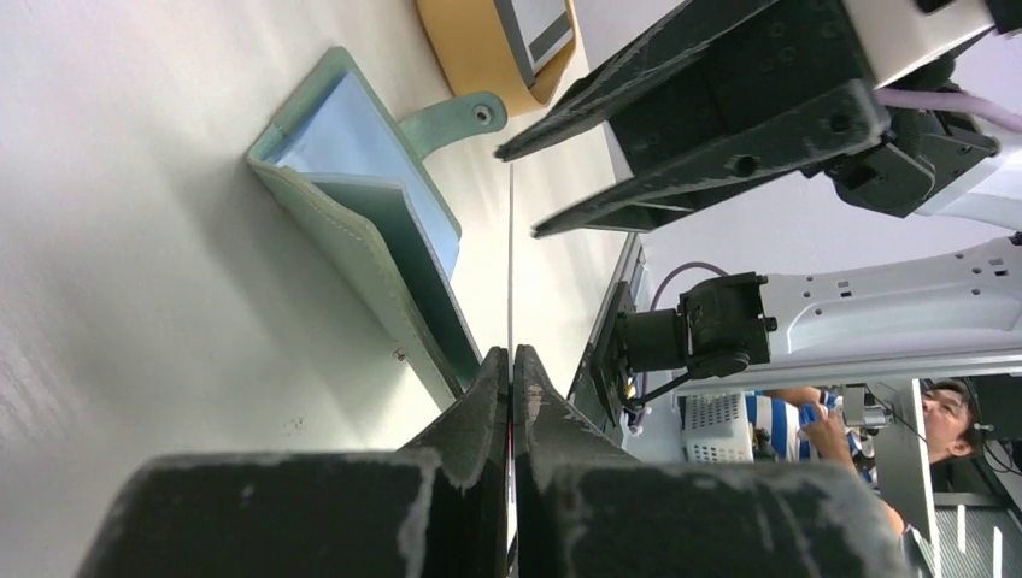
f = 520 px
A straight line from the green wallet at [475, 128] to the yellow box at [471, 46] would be six centimetres long.
